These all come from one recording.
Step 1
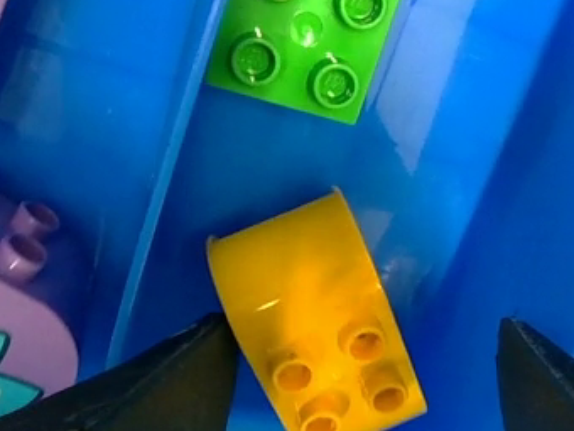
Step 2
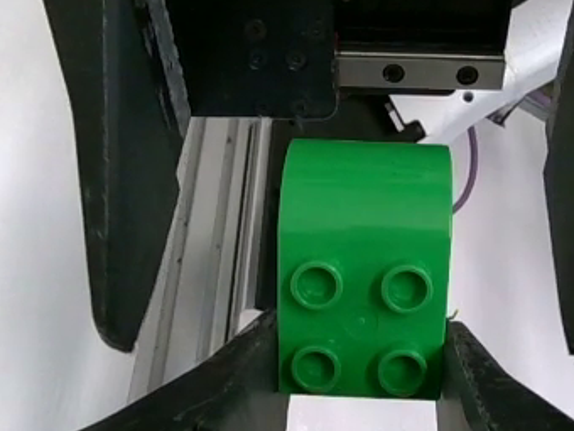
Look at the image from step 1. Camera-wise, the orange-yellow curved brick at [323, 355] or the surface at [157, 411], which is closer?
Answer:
The surface at [157, 411].
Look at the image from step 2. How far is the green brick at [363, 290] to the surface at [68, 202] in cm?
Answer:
Approx. 38.9 cm.
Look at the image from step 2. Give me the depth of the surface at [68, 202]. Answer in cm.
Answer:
Approx. 47.7 cm.
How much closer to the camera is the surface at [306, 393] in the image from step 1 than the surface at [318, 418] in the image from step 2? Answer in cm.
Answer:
33.3 cm.
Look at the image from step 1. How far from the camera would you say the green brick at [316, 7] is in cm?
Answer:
Approx. 12.8 cm.
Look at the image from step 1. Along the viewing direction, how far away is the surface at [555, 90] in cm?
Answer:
Approx. 15.1 cm.
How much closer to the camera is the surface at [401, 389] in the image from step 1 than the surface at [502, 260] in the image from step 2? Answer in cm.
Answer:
53.3 cm.
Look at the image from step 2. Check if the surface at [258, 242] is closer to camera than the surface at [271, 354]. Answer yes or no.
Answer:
No.
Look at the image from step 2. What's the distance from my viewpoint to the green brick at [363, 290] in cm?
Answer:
Approx. 12.3 cm.
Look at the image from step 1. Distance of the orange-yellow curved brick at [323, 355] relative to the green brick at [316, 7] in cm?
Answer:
Approx. 6.9 cm.
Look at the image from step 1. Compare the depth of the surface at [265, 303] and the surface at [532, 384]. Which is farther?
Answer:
The surface at [265, 303].
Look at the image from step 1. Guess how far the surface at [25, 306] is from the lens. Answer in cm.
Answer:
Approx. 13.2 cm.
